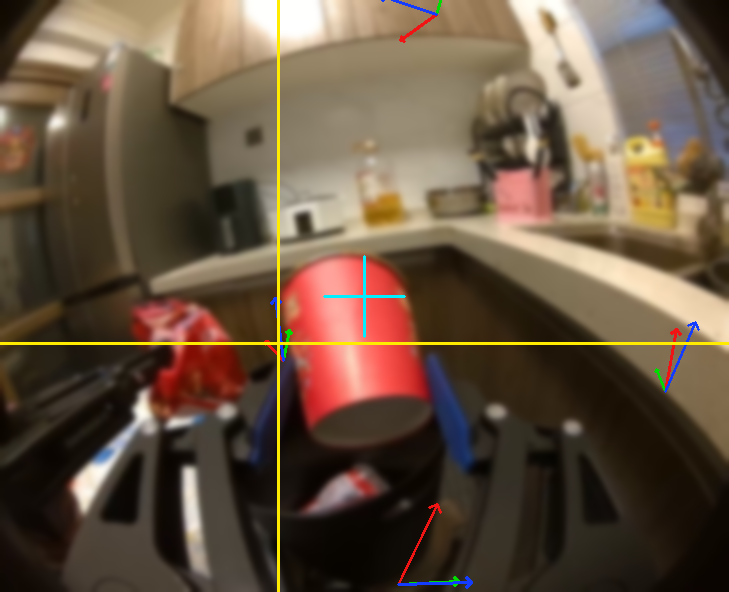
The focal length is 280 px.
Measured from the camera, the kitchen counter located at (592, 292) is 16.9 cm away.
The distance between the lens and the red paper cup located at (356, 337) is 11.0 cm.
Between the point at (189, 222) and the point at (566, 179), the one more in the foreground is the point at (566, 179).
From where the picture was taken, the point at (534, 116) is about 64.7 cm away.
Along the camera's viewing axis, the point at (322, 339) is 11.2 cm out.
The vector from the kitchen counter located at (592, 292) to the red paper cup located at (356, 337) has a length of 20.2 cm.
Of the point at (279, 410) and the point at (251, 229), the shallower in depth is the point at (279, 410).
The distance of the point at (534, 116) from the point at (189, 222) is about 141.0 cm.
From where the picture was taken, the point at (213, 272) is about 75.0 cm away.
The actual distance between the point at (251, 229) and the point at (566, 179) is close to 125.4 cm.
